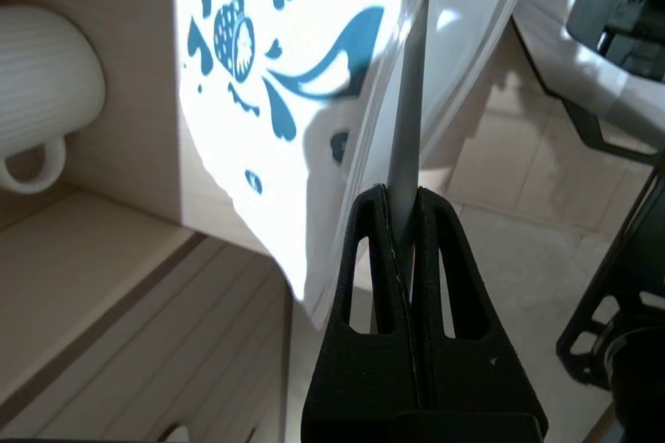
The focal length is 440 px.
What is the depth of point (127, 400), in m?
0.713
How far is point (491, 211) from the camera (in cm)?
110.5
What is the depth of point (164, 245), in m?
0.360
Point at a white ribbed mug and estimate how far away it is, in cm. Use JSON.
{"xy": [6, 89], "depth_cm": 25.9}
